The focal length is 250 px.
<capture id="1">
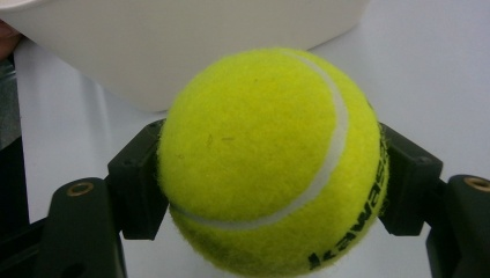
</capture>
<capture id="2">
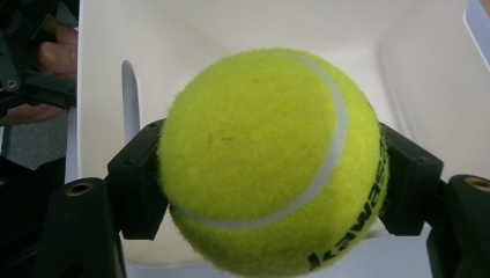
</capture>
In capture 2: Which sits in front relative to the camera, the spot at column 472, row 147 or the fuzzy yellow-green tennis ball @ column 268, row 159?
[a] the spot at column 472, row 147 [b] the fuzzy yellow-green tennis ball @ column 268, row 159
b
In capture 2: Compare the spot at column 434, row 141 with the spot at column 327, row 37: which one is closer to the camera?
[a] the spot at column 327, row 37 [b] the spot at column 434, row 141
b
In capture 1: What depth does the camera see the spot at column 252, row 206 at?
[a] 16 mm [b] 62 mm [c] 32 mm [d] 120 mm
b
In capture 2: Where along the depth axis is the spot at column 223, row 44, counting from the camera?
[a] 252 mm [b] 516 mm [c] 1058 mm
a
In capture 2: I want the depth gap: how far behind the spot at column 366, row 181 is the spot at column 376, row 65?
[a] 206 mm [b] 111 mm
a
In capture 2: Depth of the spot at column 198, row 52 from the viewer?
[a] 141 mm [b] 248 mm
b
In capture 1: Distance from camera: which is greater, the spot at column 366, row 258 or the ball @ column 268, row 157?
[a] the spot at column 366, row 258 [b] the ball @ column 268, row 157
a
